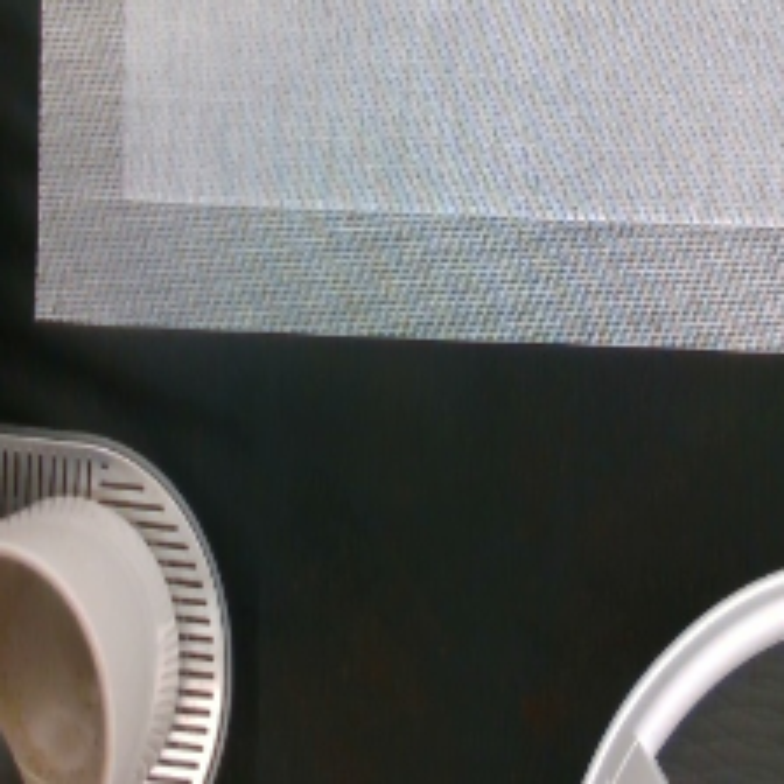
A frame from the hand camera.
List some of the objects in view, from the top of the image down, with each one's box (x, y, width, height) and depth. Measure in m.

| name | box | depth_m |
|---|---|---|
| gray woven placemat | [38, 0, 746, 350] | 0.432 |
| metal slotted drip tray | [0, 427, 231, 357] | 0.408 |
| white round rim object | [0, 497, 178, 287] | 0.355 |
| white cup | [0, 500, 178, 284] | 0.319 |
| white round rim object | [584, 574, 200, 210] | 0.415 |

